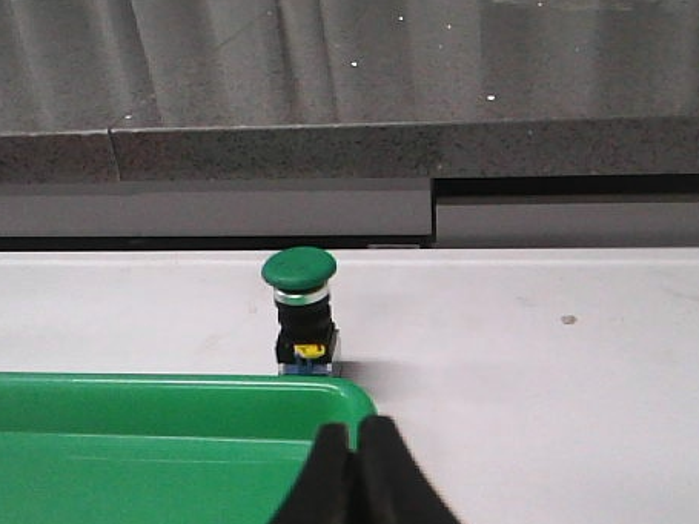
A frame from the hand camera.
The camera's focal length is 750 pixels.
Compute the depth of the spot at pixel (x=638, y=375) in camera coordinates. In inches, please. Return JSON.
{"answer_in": 16.2}
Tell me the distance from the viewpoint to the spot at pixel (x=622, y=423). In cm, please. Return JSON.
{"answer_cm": 37.9}
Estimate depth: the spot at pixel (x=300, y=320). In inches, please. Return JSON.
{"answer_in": 15.2}
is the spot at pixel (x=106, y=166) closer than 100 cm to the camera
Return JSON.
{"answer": true}
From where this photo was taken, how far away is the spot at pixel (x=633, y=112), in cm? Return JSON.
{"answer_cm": 49.2}
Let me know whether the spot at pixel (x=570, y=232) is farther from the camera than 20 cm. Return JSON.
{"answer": true}
